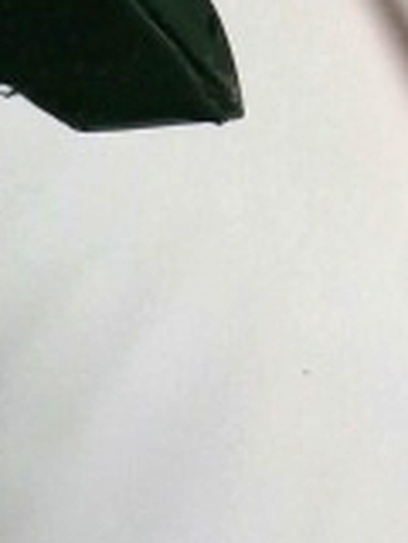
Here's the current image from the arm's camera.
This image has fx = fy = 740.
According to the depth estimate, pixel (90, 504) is 17 cm from the camera.
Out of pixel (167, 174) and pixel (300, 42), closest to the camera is pixel (167, 174).
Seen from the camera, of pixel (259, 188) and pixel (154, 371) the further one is pixel (259, 188).
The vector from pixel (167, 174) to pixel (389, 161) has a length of 10 cm.
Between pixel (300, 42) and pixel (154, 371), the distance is 14 cm.
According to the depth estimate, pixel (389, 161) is 28 cm from the camera.
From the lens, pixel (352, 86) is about 28 cm away.
